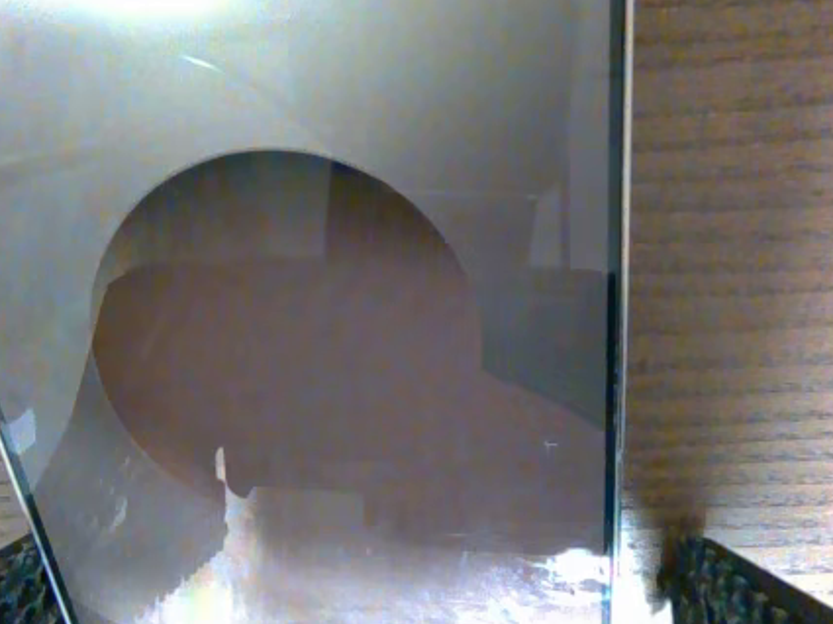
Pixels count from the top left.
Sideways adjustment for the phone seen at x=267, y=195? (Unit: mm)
Roughly 13 millimeters to the left for the phone seen at x=267, y=195.

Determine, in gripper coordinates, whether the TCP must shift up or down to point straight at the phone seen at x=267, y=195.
To aim directly at the phone seen at x=267, y=195, the end effector must shift, in its own frame, up.

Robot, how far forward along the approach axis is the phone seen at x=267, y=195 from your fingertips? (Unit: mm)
Looks like 6 millimeters.

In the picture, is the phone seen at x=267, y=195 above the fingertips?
Yes.

